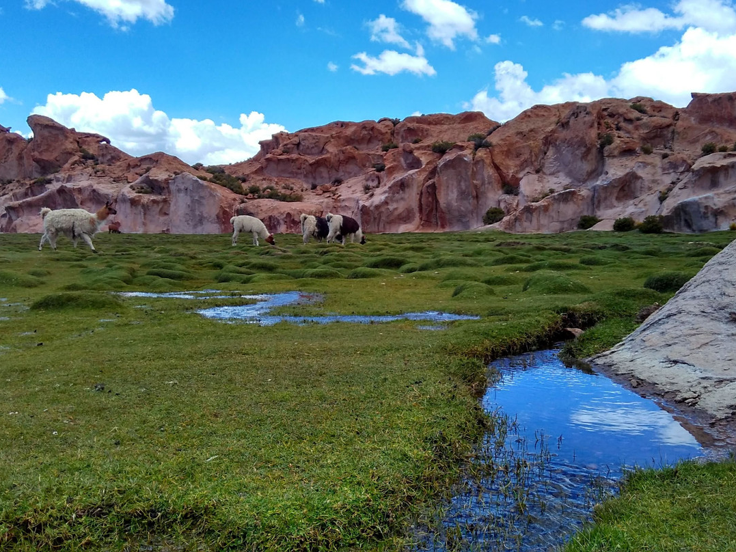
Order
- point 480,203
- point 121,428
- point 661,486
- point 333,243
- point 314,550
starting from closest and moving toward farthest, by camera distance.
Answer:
1. point 314,550
2. point 661,486
3. point 121,428
4. point 333,243
5. point 480,203

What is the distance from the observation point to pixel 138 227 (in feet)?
253

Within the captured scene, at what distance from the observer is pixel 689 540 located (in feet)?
13.1

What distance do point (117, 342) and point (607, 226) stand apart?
49711 millimetres

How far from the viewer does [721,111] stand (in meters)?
63.1

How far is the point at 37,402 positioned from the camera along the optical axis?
6787 mm

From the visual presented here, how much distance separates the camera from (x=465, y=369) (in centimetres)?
866

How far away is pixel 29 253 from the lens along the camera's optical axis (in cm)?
2869

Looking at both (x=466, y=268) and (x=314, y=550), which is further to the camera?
(x=466, y=268)

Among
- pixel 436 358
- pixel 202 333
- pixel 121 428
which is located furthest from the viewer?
pixel 202 333

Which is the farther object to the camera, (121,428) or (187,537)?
(121,428)

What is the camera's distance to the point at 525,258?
80.3 feet

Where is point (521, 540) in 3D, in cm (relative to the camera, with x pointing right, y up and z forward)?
(116, -200, 436)

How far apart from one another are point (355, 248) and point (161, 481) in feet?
95.1

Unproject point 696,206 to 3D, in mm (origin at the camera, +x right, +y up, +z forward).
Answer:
(25010, 5279, 43672)

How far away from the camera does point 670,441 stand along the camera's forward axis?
634 centimetres

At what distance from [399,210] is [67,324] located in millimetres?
61757

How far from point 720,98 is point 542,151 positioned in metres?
19.1

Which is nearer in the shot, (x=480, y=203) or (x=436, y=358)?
(x=436, y=358)

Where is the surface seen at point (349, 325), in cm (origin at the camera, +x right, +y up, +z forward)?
(-40, -107, 1241)

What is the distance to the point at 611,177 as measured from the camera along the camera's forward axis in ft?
188

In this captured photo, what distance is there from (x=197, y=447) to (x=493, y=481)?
9.11 feet

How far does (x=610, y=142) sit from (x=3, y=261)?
56569mm
